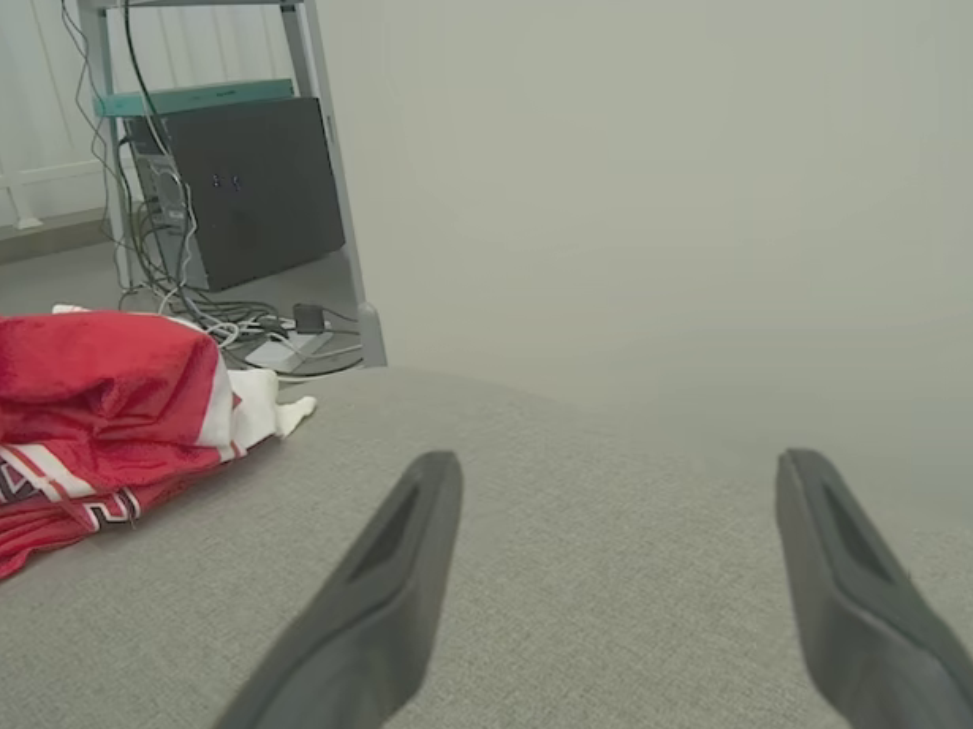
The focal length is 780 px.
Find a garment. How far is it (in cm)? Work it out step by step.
Position in the image: (87, 404)
Edge pixels: (24, 316), (111, 527)
Apparent size = √((111 − 24)² + (527 − 316)²) = 228 px
Physical size ≈ 11.5 cm
Distance = focal length × physical size ÷ apparent size = 780 × 11.5 ÷ 228 = 39.3 cm
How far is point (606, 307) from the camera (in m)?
0.904
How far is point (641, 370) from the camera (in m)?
0.902
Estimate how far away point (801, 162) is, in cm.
70.1
